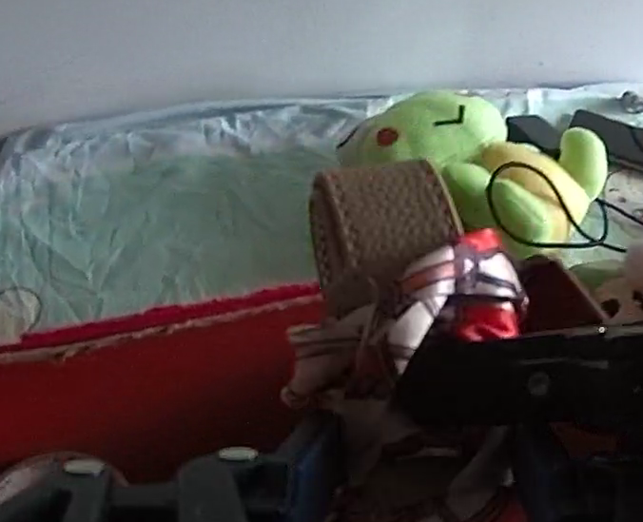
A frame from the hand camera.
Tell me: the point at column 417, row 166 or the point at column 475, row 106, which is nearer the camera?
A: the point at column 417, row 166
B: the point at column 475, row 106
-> A
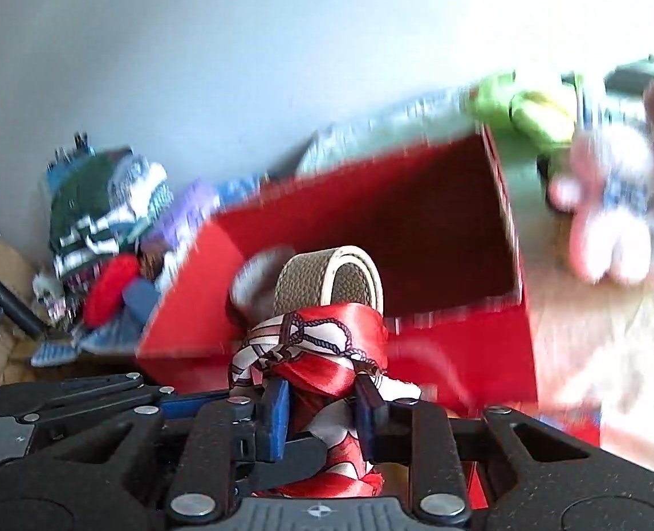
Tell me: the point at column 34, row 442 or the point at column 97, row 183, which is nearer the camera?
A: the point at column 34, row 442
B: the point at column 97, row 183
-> A
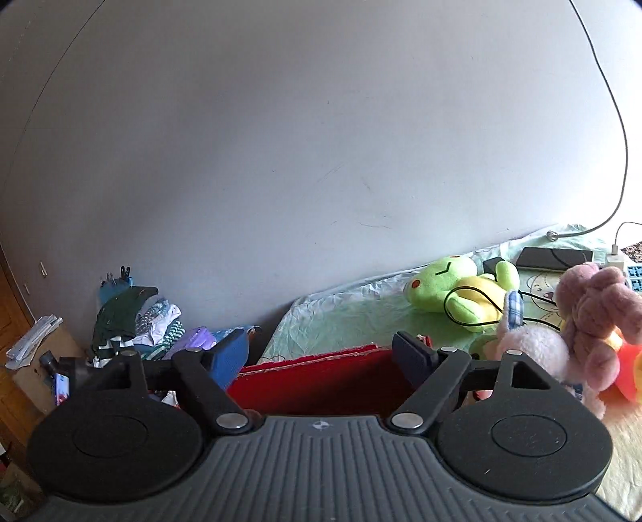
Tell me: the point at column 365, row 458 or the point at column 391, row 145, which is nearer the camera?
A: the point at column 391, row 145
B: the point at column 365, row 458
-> B
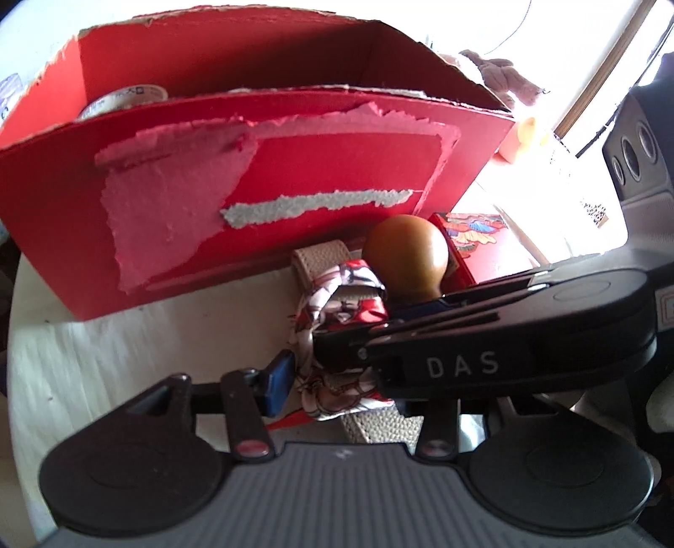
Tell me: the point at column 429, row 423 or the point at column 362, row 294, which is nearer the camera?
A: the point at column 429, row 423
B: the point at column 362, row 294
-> A
